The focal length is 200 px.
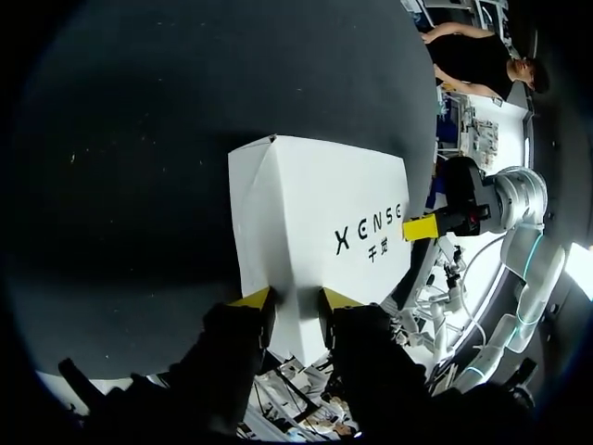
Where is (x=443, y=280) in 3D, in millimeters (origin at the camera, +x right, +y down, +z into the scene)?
(3012, 1302, 3087)

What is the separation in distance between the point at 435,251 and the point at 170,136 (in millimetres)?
2144

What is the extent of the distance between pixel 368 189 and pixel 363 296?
0.085m

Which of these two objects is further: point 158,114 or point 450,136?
point 450,136

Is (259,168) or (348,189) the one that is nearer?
(259,168)

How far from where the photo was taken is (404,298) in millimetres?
1159

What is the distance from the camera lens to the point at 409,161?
0.325 m

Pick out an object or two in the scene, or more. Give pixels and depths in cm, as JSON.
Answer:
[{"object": "white box", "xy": [315, 213], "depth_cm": 9.9}]

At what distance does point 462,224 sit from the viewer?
0.185m

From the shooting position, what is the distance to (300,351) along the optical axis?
0.331ft

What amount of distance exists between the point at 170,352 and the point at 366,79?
0.338m

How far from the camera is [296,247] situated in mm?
92

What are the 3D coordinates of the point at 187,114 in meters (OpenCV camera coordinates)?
(-0.061, -0.057, 0.084)

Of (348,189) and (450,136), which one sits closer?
(348,189)

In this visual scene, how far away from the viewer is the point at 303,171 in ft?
0.303

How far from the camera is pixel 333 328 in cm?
7.3

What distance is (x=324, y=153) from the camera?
10.2cm

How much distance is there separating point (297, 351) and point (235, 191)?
0.106 metres
